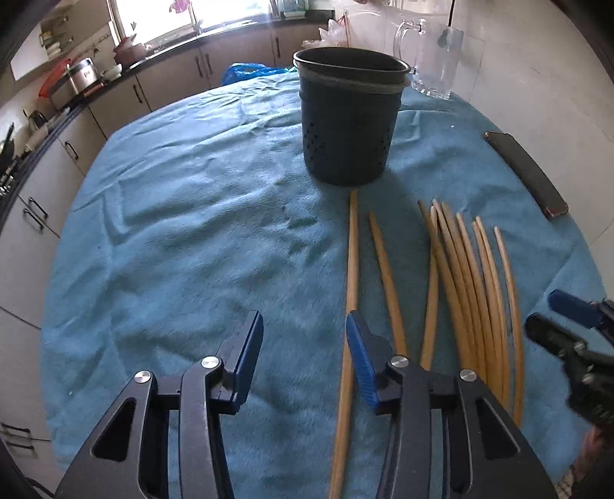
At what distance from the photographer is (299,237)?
0.536 ft

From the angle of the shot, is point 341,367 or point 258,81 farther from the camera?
point 258,81

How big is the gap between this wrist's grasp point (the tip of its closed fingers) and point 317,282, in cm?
2.5

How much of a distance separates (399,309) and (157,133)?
1.244 ft

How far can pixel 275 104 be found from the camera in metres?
0.274

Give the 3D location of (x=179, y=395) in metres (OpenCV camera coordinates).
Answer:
(-0.040, 0.045, 0.058)

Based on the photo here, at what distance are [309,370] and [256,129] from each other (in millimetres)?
246

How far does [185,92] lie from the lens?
0.922 meters

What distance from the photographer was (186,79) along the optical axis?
86.0 centimetres

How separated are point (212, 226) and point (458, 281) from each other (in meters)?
0.186

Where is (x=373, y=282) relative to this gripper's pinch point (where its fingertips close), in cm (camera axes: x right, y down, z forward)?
(4.4, -1.7, 1.5)

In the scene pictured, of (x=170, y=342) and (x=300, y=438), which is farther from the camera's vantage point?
(x=170, y=342)

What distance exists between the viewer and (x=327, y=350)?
4.96 inches

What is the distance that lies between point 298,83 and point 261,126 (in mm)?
163

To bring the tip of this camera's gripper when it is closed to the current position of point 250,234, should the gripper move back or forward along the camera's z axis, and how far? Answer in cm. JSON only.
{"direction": "forward", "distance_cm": 3.6}

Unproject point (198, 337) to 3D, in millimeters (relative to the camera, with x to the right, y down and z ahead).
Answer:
(-66, 51, 130)

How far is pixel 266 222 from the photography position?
17.1 cm

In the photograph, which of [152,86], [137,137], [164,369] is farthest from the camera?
[152,86]

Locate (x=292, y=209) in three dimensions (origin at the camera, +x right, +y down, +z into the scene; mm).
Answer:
(-9, -35, 176)

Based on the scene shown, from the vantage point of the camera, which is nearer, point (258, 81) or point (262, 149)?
point (262, 149)

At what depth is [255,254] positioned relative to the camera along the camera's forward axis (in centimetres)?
15.8

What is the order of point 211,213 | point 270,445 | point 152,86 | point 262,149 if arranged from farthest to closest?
point 152,86, point 262,149, point 211,213, point 270,445

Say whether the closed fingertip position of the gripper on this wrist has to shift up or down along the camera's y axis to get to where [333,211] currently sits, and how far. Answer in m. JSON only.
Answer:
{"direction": "up", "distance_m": 0.068}

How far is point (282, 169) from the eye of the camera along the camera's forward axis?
0.657 feet

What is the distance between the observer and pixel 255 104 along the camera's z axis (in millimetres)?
278

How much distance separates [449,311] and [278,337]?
111 millimetres

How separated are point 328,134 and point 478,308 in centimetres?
16.2
